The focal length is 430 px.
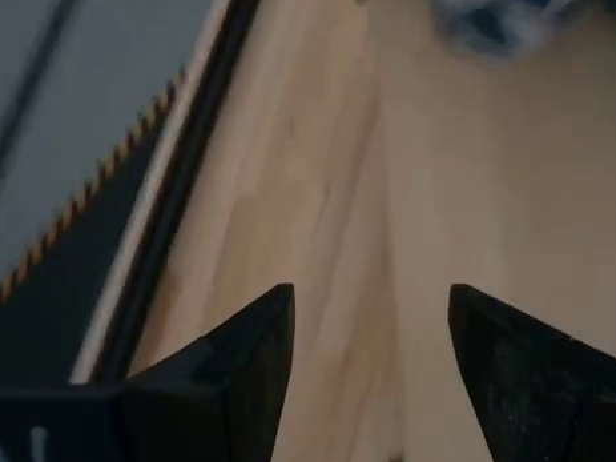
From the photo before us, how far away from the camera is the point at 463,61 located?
19.9 cm

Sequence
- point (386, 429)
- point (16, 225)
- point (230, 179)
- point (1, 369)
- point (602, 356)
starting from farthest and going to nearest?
point (16, 225) > point (1, 369) > point (230, 179) > point (386, 429) > point (602, 356)

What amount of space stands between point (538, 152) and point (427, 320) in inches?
3.54

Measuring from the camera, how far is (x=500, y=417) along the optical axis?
0.079m

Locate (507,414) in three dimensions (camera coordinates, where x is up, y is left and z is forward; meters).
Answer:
(-0.034, -0.037, 0.076)

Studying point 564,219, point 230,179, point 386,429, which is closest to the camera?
point 564,219

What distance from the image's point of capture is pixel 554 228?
177 millimetres

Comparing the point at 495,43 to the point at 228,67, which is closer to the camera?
the point at 495,43

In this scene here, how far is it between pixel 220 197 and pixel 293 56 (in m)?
0.140

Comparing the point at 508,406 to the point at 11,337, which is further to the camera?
the point at 11,337

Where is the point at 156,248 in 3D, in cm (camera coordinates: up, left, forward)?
(-1.3, 11.7, 34.3)

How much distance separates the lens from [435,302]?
17.8cm

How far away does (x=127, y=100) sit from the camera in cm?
134.3

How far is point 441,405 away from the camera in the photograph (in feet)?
0.556

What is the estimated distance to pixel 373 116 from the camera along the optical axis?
355mm

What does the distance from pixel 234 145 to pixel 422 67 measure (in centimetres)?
20.3

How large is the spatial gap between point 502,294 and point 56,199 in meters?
1.400

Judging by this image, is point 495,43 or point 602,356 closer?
point 602,356

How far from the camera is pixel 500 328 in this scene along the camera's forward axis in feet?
0.255

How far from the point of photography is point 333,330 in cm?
32.4

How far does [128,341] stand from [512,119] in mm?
300

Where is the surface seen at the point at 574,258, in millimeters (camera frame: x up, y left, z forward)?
(-12, -113, 173)

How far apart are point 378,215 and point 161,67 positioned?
1.232 metres
